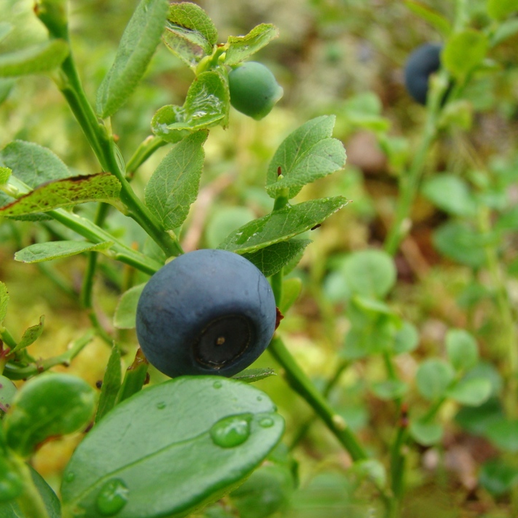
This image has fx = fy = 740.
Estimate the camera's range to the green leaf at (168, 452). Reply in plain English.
4.4 centimeters, roughly.
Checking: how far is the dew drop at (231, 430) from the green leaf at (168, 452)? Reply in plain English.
The distance is about 0.4 centimeters.
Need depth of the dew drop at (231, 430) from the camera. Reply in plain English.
About 4.4 centimeters from the camera.
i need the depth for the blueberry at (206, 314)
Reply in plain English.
The blueberry at (206, 314) sits about 4.7 centimeters away.
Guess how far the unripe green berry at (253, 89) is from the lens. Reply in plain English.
Approximately 5.7 centimeters.
